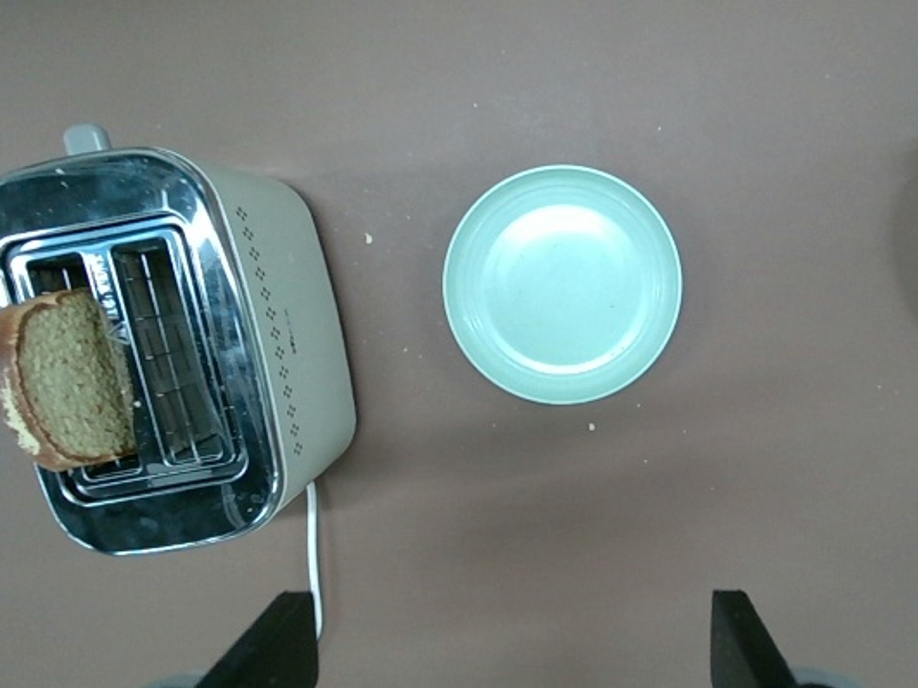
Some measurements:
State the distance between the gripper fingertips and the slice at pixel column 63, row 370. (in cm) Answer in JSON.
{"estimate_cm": 36.2}
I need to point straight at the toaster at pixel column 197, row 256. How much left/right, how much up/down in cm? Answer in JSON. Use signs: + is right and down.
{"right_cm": -20.5, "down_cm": -9.8}
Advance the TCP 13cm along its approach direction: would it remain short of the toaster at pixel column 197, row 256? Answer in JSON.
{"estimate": true}
